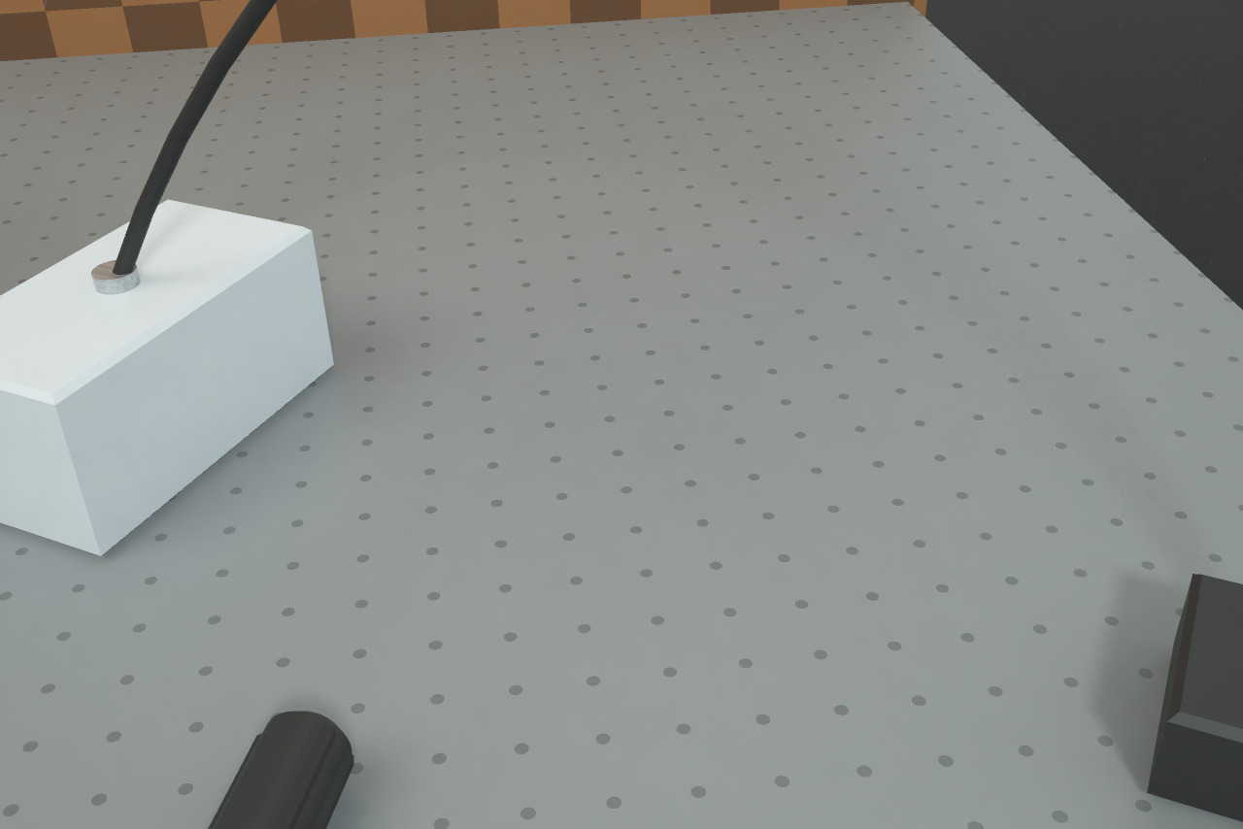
nearer item, the spot at pixel (1200,653) vs the spot at pixel (929,82): The spot at pixel (1200,653)
sensor-to-spot at pixel (268,314) distance: 43.1 cm
closest between the spot at pixel (262,151) and the spot at pixel (168,315): The spot at pixel (168,315)
nearer item, the spot at pixel (1168,621) vs the spot at pixel (217,212): The spot at pixel (1168,621)
